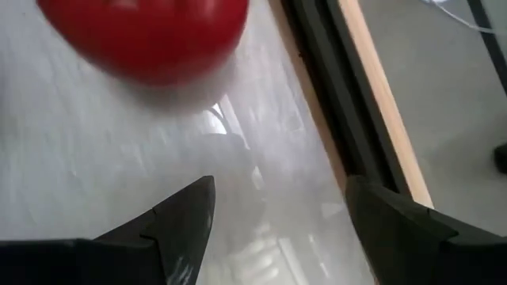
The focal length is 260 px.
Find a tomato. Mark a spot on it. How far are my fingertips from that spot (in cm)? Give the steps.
Where the fingertips would meet: at (281, 188), depth ~ 10.9 cm
Tomato: at (157, 40), depth ~ 7.6 cm
Forward = object depth - fingertip depth = 7.6 - 10.9 = -3.3 cm
Right of the fingertips ~ -4.0 cm
Down from the fingertips ~ -4.9 cm
Distance = sqrt(forward**2 + right**2 + down**2) = sqrt((-3.3)**2 + (-4.0)**2 + (-4.9)**2) = 7.1 cm
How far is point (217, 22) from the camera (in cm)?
8.1
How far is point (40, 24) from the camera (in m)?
0.118
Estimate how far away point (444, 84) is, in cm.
114.3
